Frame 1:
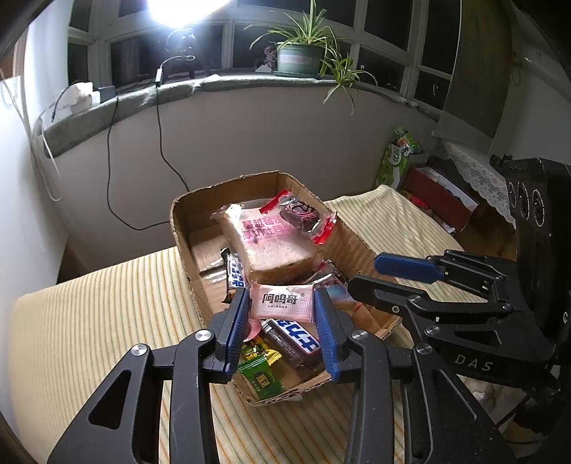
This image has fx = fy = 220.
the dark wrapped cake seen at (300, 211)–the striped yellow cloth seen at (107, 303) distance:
11 inches
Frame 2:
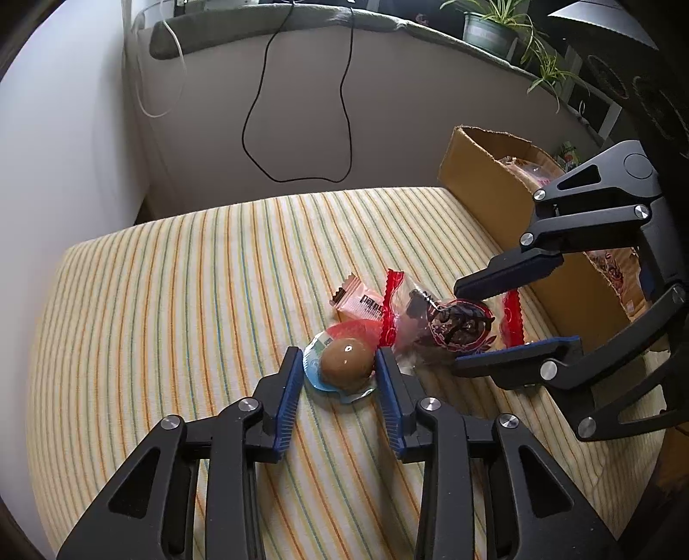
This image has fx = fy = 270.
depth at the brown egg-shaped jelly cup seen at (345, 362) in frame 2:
4 inches
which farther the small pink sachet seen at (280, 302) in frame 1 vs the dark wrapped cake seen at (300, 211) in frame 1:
the dark wrapped cake
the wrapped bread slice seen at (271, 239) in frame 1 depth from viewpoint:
9 inches
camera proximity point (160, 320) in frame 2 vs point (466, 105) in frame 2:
point (160, 320) in frame 2
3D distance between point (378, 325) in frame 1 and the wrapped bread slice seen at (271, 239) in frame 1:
6 inches
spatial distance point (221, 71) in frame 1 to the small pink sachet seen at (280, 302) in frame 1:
48 inches
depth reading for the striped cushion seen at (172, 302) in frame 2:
5 inches
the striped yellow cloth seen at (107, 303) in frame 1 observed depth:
8 inches
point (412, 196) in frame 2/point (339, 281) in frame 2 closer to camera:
point (339, 281) in frame 2
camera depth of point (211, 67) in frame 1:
36 inches
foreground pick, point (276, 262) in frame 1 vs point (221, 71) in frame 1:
point (276, 262) in frame 1
